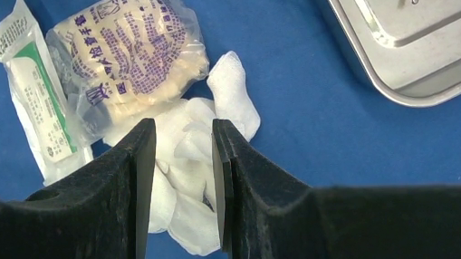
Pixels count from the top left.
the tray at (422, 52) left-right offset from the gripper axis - right 158 mm
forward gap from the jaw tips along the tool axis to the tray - 83 mm
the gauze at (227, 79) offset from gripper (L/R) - right 25 mm
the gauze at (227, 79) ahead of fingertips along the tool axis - 59 mm
